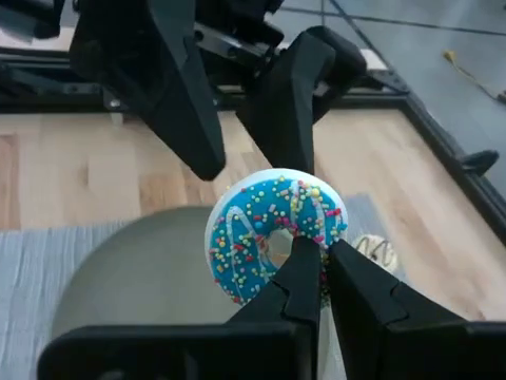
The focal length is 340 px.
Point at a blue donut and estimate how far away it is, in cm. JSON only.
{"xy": [290, 202], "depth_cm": 10.0}
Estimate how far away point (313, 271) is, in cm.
8.1
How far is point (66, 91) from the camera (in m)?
0.35
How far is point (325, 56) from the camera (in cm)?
17.6
